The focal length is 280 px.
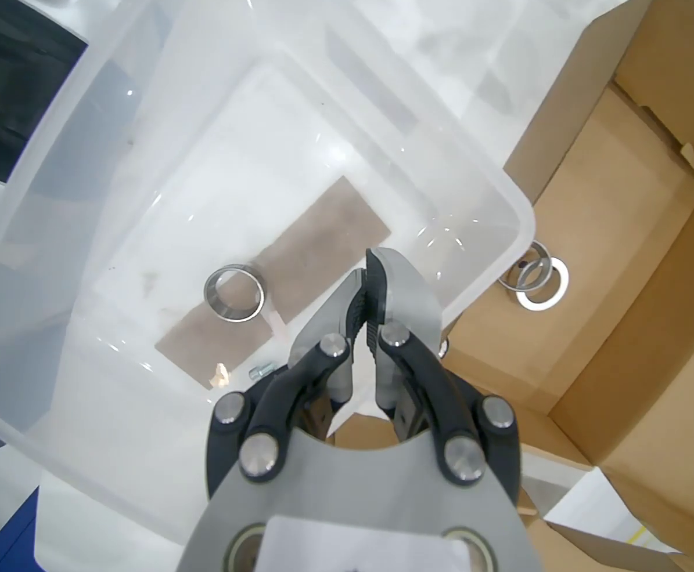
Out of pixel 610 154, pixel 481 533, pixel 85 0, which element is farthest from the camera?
pixel 610 154

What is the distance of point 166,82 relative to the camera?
0.586ft

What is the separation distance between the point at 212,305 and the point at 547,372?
0.328m

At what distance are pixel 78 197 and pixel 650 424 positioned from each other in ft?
1.661

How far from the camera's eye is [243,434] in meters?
0.071

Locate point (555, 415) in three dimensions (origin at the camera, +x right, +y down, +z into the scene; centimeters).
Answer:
(22.3, 13.9, 28.8)

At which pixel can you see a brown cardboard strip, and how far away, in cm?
(326,235), 22.4 cm

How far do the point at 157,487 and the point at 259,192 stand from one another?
0.351 m

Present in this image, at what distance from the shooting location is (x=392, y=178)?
0.211 m

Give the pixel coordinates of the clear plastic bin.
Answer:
(513, 217)

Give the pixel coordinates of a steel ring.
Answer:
[234,293]

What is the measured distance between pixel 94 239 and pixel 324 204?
0.184 metres

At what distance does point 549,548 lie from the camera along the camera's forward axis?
259 mm

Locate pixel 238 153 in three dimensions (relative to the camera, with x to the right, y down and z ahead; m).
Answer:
(-0.079, -0.098, 0.199)

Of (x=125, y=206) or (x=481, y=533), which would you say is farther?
(x=125, y=206)

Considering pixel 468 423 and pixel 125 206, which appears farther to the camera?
pixel 125 206

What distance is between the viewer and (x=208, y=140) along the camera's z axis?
0.194 m

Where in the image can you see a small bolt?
(258, 370)

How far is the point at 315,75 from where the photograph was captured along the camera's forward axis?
0.602 feet

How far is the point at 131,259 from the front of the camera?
21.9cm

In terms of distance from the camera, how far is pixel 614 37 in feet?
0.476
